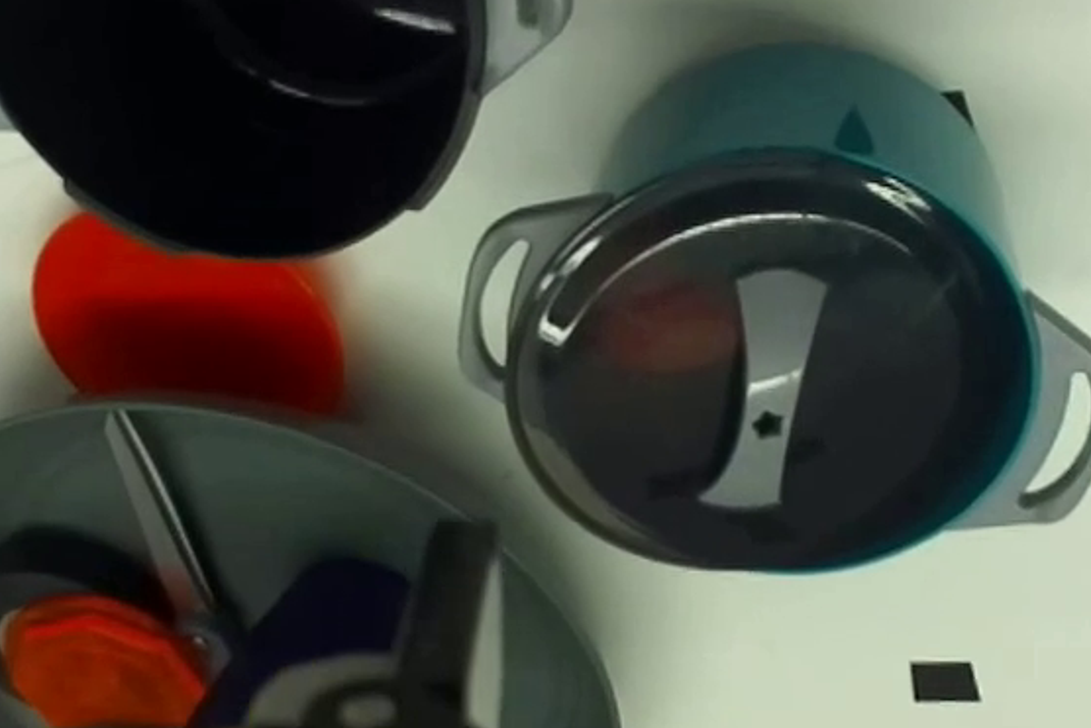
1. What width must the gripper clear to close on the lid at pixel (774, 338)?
4.5 inches
